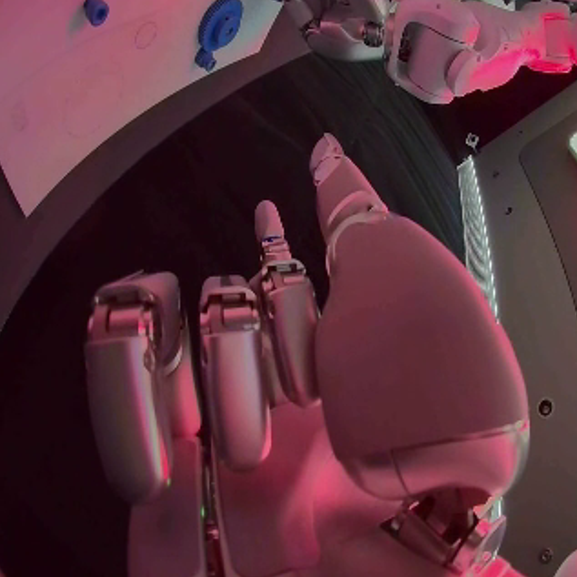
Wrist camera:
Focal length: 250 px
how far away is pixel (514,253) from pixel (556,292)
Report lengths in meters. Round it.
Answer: 0.47 meters
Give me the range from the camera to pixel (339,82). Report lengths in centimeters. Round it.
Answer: 116 centimeters
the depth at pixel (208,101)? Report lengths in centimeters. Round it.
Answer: 37 centimeters
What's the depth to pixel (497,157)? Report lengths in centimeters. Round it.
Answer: 190 centimeters
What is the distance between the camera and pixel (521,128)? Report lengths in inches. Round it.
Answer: 66 inches
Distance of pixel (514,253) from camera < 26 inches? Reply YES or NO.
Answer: NO
